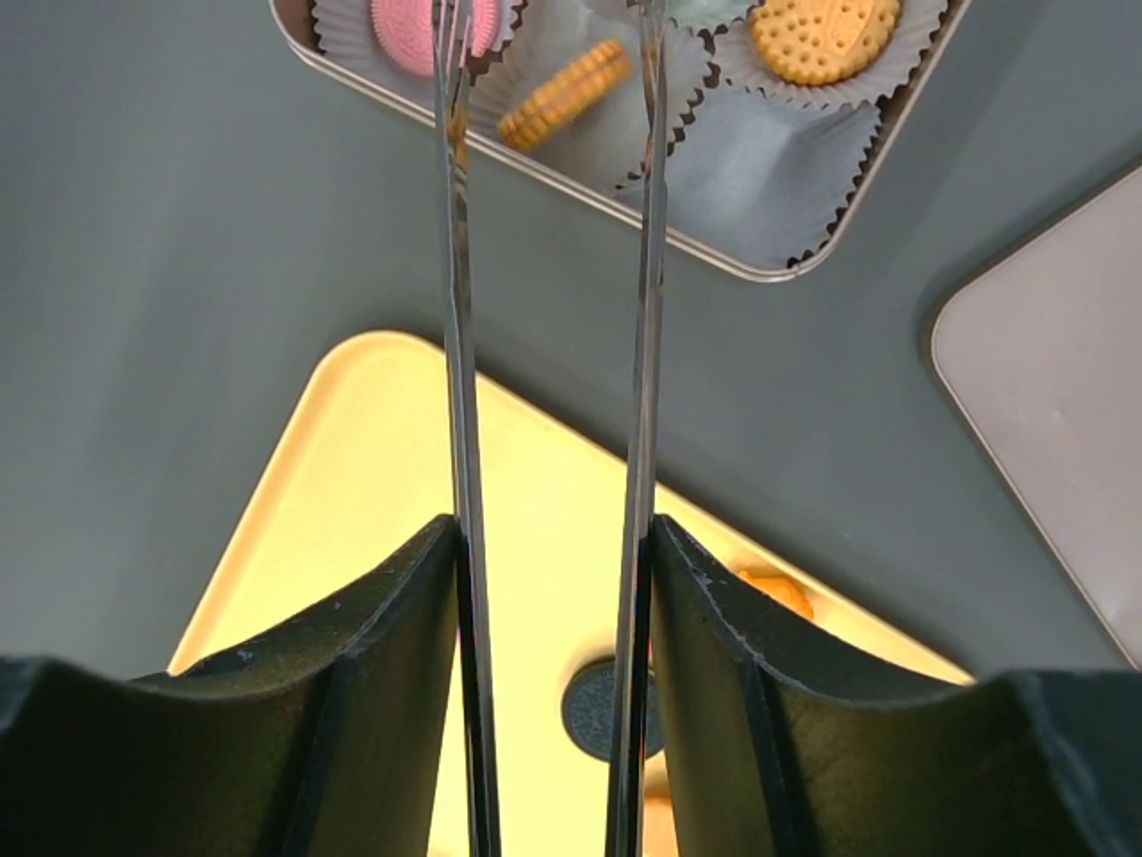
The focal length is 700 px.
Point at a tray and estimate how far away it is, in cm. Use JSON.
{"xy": [359, 474], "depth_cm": 28.8}
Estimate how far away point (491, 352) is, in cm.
27.4
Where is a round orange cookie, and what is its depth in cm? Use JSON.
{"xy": [814, 43], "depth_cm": 22.6}
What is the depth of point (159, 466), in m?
0.299
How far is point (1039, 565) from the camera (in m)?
0.267
